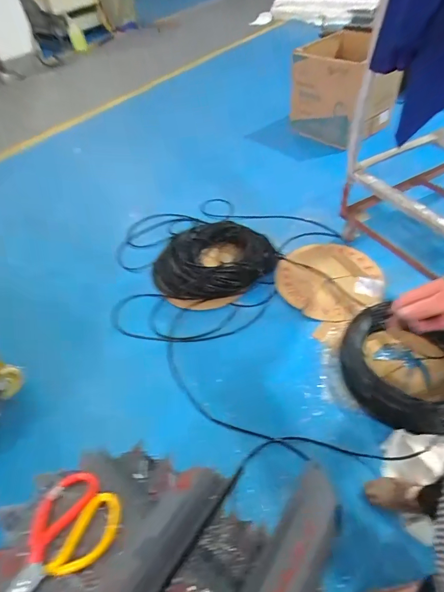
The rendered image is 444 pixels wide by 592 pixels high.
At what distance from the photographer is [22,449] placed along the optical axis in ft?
3.802

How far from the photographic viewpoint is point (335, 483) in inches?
41.00

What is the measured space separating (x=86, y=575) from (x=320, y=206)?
6.067 feet

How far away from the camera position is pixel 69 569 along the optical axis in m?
0.434

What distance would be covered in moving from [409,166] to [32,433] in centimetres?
199.5

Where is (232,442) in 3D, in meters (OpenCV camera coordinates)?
(0.036, 0.488, 1.163)

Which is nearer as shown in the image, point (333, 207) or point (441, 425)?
point (441, 425)

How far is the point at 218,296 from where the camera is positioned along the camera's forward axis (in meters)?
1.528

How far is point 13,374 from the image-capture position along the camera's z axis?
132.3 centimetres

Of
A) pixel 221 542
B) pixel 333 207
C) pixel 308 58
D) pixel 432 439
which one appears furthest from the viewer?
pixel 308 58

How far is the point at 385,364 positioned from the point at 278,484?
1.905ft

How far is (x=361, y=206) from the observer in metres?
1.683

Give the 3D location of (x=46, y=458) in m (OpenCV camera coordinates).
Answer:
(-0.579, 0.535, 1.155)

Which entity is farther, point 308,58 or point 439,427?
point 308,58

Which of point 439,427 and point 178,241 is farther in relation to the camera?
point 178,241

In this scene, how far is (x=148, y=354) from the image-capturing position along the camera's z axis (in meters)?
1.419

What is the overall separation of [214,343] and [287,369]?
0.308 meters

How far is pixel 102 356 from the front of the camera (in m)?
1.420

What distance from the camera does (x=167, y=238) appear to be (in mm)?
1833

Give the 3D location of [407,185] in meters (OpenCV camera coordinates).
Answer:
(0.956, -0.571, 1.790)

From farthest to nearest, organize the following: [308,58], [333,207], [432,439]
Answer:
[308,58], [333,207], [432,439]

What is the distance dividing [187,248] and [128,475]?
126.8 centimetres

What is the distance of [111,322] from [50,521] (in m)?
1.077
